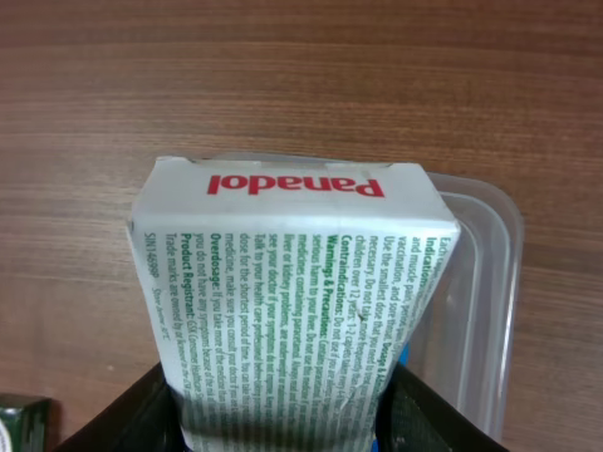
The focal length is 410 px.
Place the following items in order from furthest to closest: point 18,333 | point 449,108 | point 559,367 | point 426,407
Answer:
1. point 18,333
2. point 449,108
3. point 559,367
4. point 426,407

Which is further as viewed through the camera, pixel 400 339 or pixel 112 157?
pixel 112 157

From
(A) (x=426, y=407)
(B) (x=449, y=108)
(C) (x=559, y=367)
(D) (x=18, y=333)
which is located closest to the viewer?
(A) (x=426, y=407)

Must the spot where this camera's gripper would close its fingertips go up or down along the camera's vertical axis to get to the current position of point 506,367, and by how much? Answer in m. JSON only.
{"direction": "down", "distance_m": 0.047}

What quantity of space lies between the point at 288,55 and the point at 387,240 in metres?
0.252

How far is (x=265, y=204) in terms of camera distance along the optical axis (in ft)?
0.205

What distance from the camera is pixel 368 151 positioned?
266 millimetres

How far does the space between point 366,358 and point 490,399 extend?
0.666ft

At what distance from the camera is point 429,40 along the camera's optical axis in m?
0.268

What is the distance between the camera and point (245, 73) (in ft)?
0.938

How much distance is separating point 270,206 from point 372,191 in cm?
1.8

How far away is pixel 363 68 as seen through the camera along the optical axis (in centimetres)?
27.3

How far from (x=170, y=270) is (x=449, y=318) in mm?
218

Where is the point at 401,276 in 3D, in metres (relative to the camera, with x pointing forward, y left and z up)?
(0.066, -0.016, -0.008)

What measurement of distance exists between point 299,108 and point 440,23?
0.351 feet

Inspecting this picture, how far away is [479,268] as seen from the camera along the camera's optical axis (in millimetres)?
246

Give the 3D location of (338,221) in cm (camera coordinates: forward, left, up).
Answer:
(6.1, -0.5, 0.1)

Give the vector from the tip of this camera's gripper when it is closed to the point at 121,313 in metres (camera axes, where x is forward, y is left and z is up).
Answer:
(0.185, 0.123, -0.026)

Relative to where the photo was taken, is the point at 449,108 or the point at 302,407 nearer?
the point at 302,407

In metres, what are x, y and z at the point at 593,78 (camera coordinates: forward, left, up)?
(0.249, -0.176, 0.089)

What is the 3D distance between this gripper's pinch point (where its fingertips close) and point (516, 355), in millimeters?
195

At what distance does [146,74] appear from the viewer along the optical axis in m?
0.299

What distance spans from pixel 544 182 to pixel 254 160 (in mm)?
181

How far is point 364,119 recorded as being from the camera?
0.880 ft

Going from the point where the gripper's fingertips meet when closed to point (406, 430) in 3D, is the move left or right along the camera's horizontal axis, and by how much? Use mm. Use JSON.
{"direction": "right", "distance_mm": 22}

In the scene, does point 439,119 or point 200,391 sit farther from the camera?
point 439,119

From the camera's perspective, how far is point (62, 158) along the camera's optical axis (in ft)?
0.993
